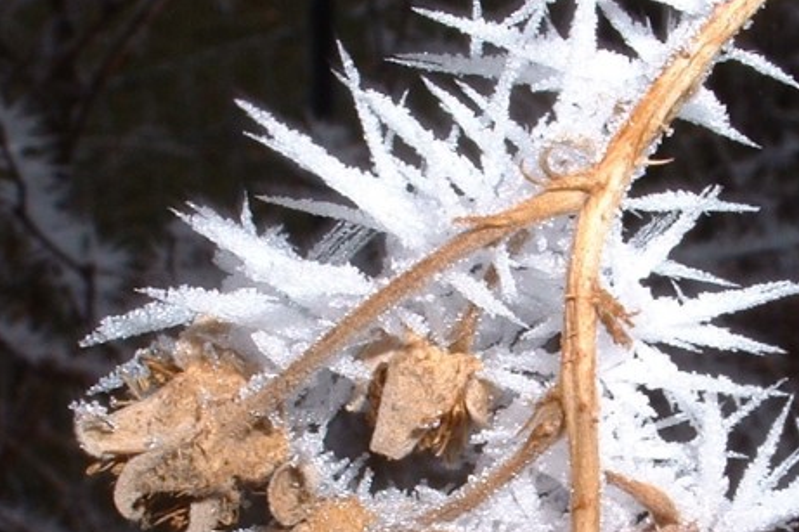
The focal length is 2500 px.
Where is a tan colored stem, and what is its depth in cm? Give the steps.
Pixel: (408, 288)
Endpoints: (238, 409), (578, 179)
Size in the image = sqrt((578 - 238)^2 + (409 - 179)^2) = 410 px
Actual size: about 1.7 cm
Distance = focal length * actual size / size in the image = 2500 * 1.7 / 410 = 10.4 cm
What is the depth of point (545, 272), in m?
0.11
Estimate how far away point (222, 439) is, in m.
0.11
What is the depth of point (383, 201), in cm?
11.0
